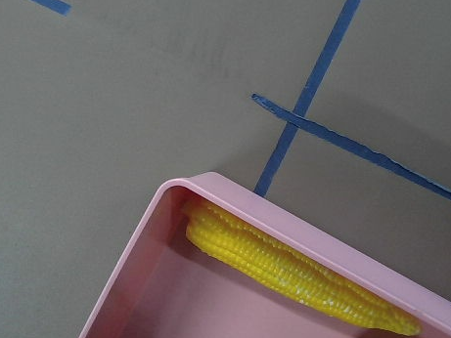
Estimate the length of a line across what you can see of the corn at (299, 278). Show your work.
Actual size ~ 16.7 cm
Endpoints: (185, 214), (393, 331)
Size in the image = sqrt((393 - 185)**2 + (331 - 214)**2) = 239 px
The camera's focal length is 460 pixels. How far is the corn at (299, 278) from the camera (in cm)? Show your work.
Depth = focal length * actual size / size in the image = 460 * 16.7 / 239 = 32.1 cm
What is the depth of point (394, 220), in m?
0.35
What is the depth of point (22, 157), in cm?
38.6
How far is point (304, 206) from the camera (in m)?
0.35
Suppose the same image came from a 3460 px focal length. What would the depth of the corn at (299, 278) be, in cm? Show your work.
Depth = focal length * actual size / size in the image = 3460 * 16.7 / 239 = 241.8 cm
